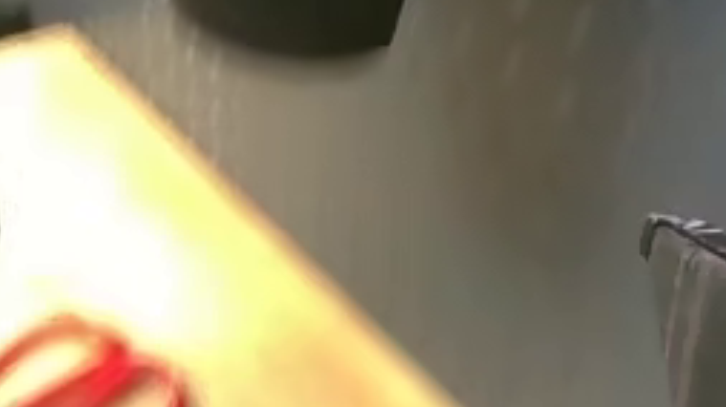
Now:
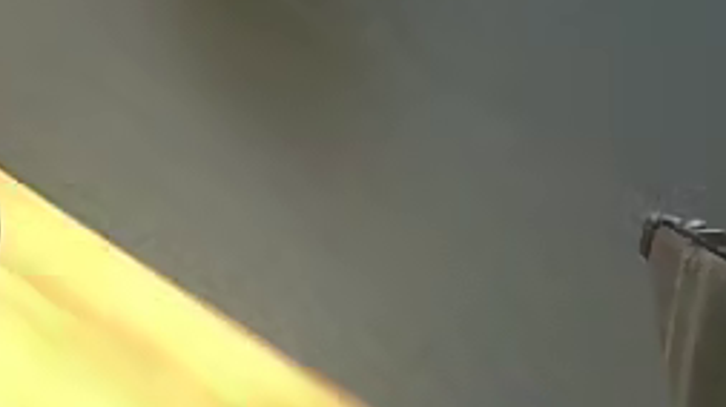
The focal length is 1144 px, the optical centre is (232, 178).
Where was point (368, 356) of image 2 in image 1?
out of view
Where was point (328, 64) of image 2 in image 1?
[600, 234]
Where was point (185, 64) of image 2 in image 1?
[487, 214]
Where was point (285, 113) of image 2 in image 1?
[562, 267]
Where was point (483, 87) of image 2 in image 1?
hidden
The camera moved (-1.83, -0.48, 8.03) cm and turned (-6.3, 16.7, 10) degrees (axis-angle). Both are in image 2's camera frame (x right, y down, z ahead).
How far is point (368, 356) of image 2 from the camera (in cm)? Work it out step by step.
Same point in image 1: out of view, so can't triangulate
Depth by eye ≈ 34.5 cm
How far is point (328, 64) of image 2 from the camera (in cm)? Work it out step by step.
Same point in image 1: (600, 234)
Lens distortion: small
With the camera's turn undone = (600, 234) rotated by (6.3, -16.7, -10) degrees = (250, 75)
Disparity in x = 250 - 328 = -78 px
Pixels from centre = 250 - 232 = 18 px
Depth = (focal length · move right - pixels from centre · move ahead) / disparity = (1144 · (-1.83) - 18 · 8.03) / (-78) = (-2093.52 - 144.54) / (-78) = -2238.06 / (-78) = 28.7 cm
